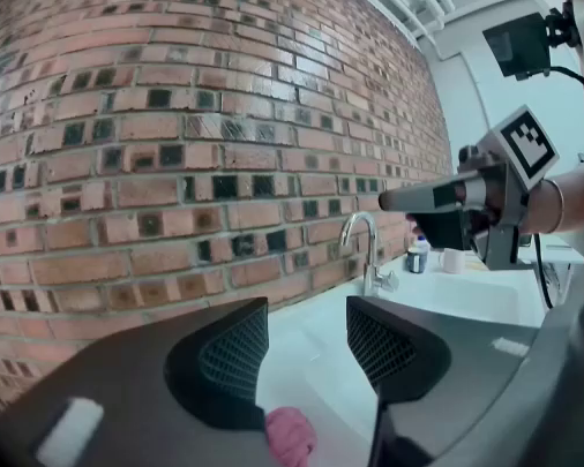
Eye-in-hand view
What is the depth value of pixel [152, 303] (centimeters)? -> 28
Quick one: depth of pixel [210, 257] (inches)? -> 13
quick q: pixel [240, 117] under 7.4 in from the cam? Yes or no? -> no
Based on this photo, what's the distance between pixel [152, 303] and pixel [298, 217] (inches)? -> 14
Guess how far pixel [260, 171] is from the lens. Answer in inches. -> 14
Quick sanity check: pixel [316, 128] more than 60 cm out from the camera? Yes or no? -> no
